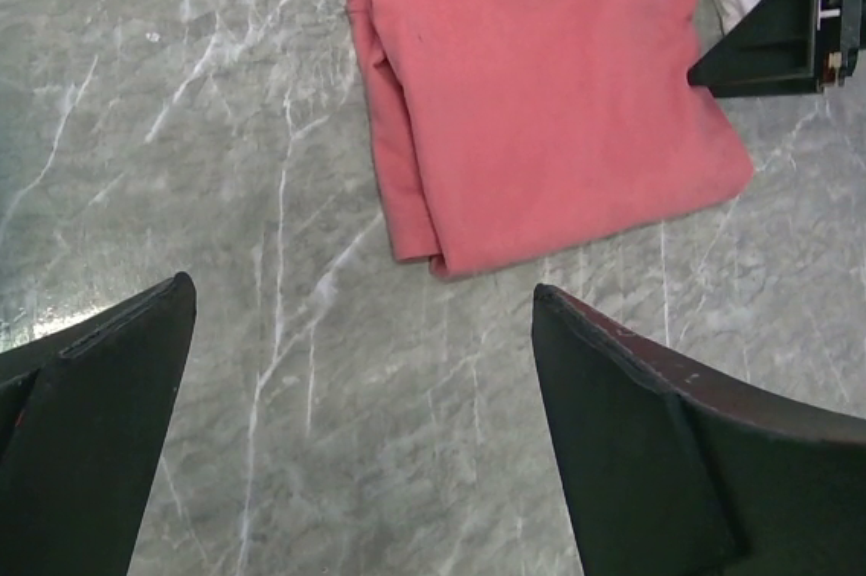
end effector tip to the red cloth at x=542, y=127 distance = 11 in
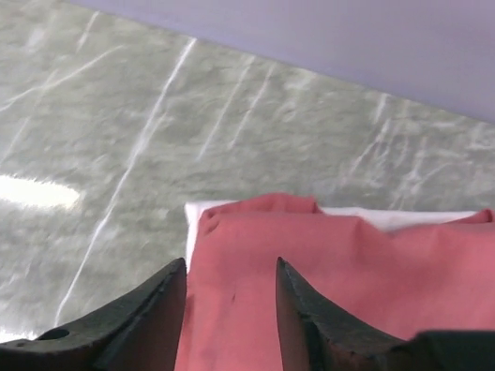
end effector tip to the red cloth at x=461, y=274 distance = 8 in
